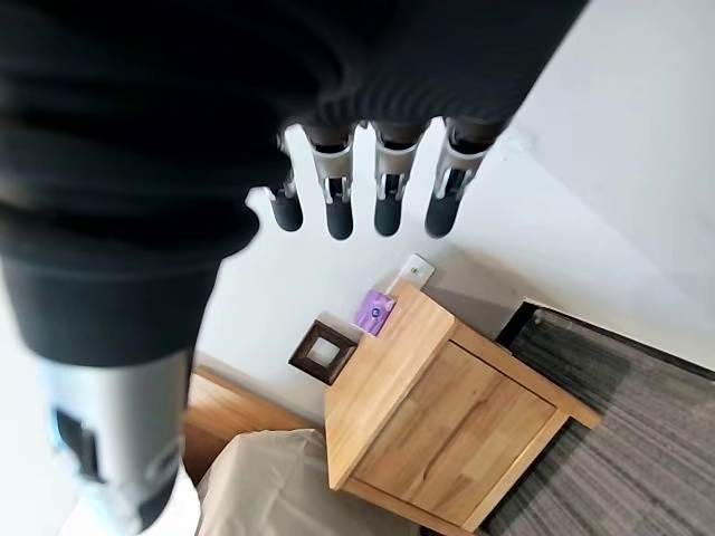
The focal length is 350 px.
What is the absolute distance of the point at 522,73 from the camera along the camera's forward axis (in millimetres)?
80

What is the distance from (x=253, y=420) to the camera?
965mm

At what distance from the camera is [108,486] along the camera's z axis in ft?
0.31

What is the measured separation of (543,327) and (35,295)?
44.52 inches

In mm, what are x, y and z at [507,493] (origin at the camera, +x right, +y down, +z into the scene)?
(382, 479, 821)

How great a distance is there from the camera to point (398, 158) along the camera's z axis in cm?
14.9

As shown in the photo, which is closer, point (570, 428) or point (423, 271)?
point (570, 428)

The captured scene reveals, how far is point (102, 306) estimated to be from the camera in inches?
2.47

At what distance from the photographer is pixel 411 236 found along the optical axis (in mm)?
958

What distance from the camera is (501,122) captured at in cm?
10.0

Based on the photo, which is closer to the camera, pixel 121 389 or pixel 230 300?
pixel 121 389

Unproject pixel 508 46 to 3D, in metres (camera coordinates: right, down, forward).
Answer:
(0.034, -0.048, 0.072)

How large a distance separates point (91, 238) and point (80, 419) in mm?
45

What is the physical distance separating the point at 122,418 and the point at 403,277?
0.92 meters

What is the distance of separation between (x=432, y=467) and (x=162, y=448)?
718 millimetres

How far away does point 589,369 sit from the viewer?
2.681ft

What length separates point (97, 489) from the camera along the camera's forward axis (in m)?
0.10

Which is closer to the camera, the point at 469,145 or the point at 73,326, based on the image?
the point at 73,326

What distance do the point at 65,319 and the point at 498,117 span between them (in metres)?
0.11

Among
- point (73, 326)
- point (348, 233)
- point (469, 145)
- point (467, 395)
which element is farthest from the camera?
point (467, 395)

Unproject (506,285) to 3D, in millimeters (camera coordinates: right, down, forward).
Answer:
(480, 3, 1037)

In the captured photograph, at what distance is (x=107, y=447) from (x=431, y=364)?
1.987 ft

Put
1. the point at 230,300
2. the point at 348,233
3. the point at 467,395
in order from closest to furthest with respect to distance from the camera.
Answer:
the point at 348,233 < the point at 467,395 < the point at 230,300
